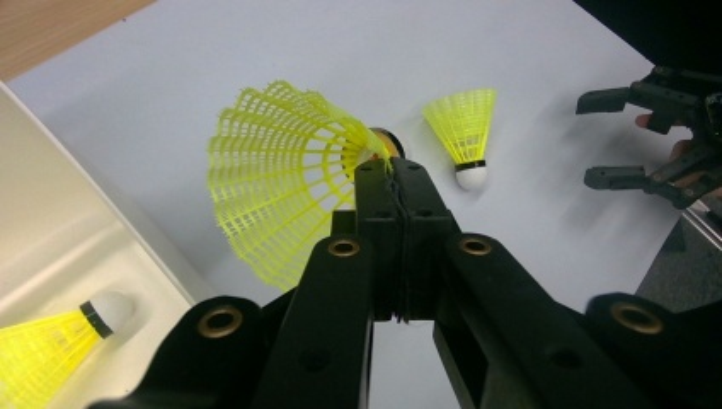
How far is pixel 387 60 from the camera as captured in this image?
368 millimetres

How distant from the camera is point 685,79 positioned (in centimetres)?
31.6

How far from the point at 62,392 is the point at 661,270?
1514 millimetres

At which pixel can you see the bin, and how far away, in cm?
(60,222), 25.9 cm

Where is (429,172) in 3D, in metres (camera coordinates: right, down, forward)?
(0.062, -0.029, 0.336)

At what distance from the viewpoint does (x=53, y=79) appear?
0.306 metres

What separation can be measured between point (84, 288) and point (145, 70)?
0.188 m

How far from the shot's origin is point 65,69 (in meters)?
0.311

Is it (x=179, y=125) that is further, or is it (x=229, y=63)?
(x=229, y=63)

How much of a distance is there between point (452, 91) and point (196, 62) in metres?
0.243

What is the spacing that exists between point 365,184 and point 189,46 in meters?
0.309

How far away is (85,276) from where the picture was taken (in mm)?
259

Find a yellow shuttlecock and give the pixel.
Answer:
(281, 183)

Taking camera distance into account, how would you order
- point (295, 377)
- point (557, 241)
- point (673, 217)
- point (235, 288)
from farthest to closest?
point (673, 217) > point (557, 241) > point (235, 288) > point (295, 377)

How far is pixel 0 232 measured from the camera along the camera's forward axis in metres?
0.235

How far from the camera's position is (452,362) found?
76 millimetres

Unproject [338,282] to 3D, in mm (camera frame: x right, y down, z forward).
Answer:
(-4, 14, 69)

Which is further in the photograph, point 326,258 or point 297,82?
point 297,82

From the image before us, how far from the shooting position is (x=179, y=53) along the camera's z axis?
1.089 feet
